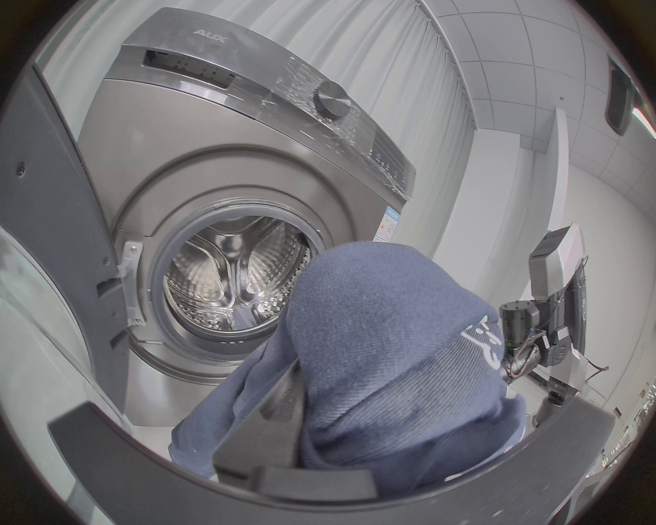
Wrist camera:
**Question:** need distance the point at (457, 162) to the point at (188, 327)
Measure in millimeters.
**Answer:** About 2768 millimeters, straight-line.

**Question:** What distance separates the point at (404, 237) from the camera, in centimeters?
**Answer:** Depth: 154.1 centimeters.

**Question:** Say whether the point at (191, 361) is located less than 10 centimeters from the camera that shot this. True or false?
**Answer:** false

